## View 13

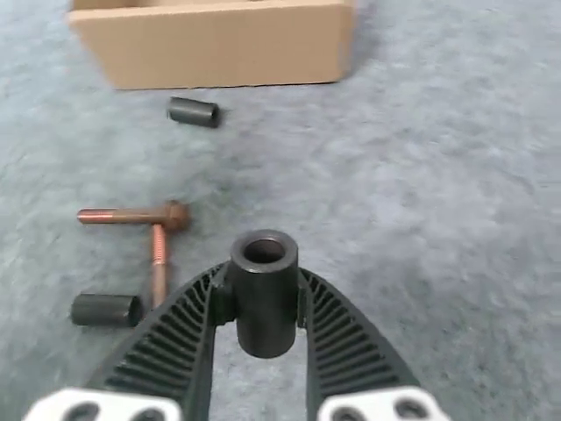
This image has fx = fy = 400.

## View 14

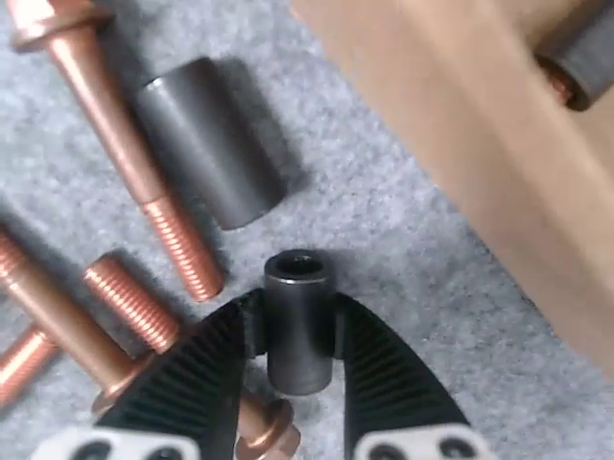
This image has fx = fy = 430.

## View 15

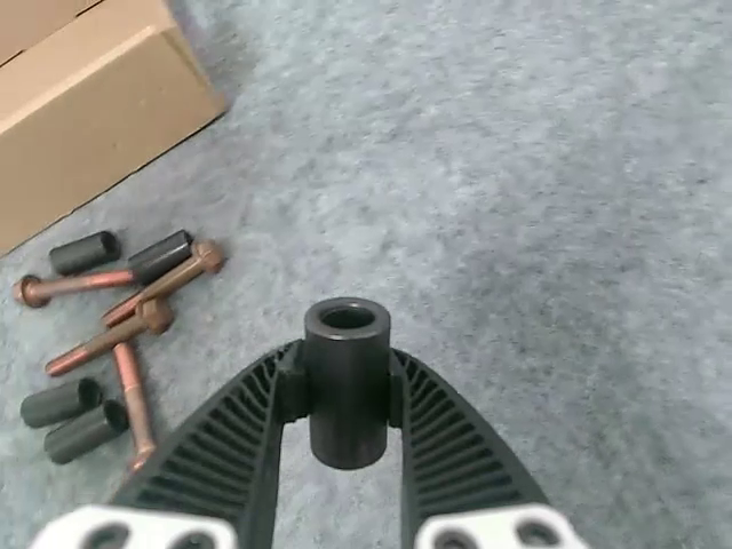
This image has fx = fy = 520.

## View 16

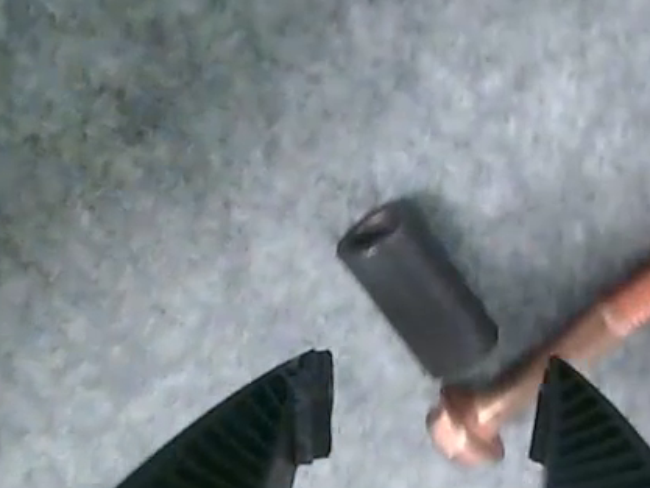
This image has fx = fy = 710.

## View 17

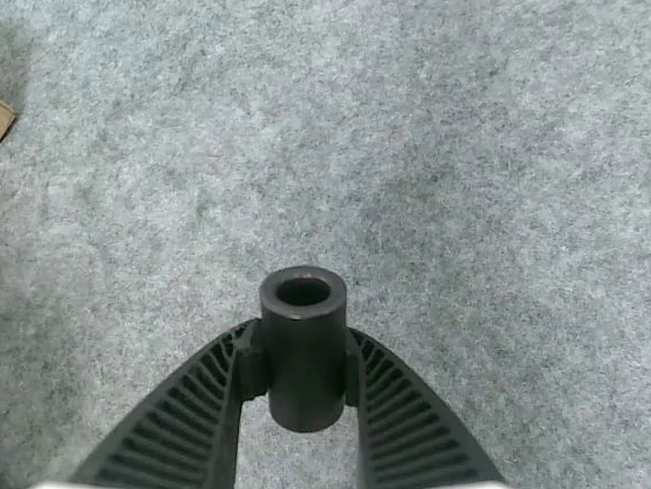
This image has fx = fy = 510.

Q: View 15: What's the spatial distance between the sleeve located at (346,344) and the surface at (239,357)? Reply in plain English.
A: My estimate is 15.7 centimeters.
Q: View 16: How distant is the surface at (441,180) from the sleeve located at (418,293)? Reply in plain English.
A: The distance is about 2.3 centimeters.
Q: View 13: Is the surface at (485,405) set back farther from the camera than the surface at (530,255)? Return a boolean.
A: false
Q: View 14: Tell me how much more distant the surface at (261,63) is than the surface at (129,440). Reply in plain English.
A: About 2.8 centimeters.
